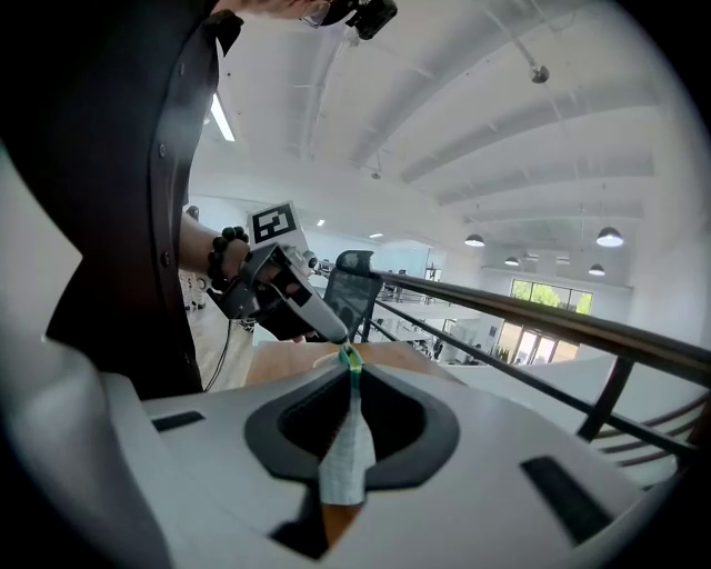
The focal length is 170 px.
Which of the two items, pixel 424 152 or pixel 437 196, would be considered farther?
pixel 437 196

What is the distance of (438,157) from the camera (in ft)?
10.152

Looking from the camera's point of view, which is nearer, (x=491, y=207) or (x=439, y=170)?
(x=439, y=170)

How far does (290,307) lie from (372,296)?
0.855 meters

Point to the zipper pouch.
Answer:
[346,451]

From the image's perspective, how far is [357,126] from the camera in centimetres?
251.0

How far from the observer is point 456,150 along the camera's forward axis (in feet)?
8.688

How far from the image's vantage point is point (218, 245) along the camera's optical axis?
0.182 metres

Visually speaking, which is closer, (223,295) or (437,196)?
(223,295)

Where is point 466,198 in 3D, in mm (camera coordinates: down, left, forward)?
(-2386, -3206, 4012)

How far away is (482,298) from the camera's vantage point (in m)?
0.546

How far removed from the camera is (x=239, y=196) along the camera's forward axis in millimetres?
3514

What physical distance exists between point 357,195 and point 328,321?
4.853 m

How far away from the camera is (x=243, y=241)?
0.210 meters

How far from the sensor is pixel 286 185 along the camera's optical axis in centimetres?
376.4

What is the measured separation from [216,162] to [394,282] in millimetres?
5076

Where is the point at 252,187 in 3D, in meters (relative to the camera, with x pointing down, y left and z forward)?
(-2.378, 2.583, 3.526)

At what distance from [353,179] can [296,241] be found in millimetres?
4788
